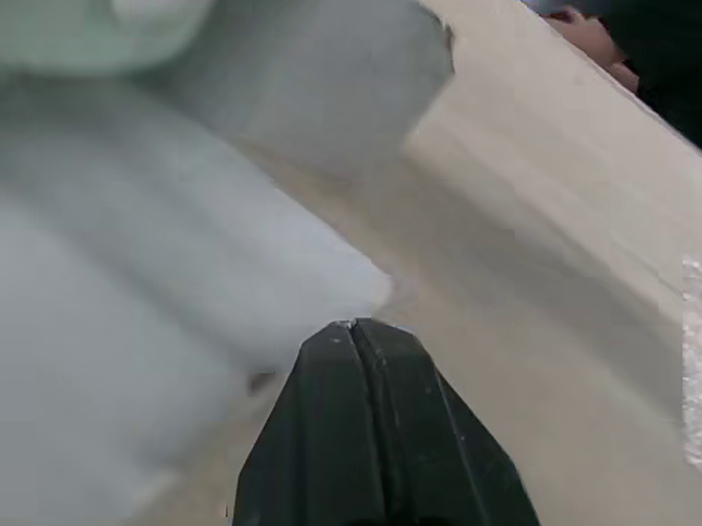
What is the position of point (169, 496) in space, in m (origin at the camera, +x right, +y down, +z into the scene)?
(-0.045, 0.058, 0.141)

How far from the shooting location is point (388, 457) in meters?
0.062

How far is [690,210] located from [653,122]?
0.173 meters

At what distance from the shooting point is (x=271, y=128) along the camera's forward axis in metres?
0.249

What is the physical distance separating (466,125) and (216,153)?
0.670 ft

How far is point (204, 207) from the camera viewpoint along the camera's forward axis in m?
0.218

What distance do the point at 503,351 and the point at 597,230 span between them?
0.576 feet

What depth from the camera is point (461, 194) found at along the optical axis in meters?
0.332

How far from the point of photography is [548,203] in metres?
0.381

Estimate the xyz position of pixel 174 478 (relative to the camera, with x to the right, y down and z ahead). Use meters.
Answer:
(-0.045, 0.055, 0.145)

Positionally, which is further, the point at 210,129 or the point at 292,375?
the point at 210,129

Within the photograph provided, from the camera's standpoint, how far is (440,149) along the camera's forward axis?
35.5cm

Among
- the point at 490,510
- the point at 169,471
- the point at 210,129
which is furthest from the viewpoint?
the point at 210,129

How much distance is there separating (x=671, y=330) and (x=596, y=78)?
1.265 feet

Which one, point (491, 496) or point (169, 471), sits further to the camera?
point (169, 471)

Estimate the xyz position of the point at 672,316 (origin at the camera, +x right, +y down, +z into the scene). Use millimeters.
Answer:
(197, 33, 368)

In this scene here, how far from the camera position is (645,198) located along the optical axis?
1.573 feet

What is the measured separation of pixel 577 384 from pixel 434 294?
8.0cm

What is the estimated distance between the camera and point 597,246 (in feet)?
1.244

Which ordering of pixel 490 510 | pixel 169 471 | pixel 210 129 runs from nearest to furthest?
1. pixel 490 510
2. pixel 169 471
3. pixel 210 129

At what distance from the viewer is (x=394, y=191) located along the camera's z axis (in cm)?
29.7

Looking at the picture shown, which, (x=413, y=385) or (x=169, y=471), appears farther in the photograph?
(x=169, y=471)

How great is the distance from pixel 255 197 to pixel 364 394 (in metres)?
0.178
